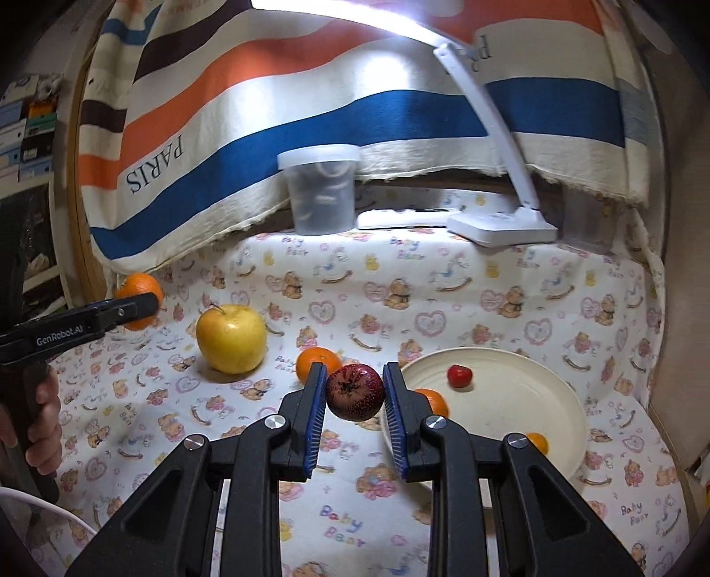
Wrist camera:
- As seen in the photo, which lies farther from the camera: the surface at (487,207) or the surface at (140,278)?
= surface at (487,207)
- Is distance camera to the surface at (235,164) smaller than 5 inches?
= No.
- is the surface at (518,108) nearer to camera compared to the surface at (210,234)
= Yes.
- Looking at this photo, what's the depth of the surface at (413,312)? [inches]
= 12.1
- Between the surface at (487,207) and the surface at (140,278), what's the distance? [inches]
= 16.5
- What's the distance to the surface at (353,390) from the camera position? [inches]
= 4.4
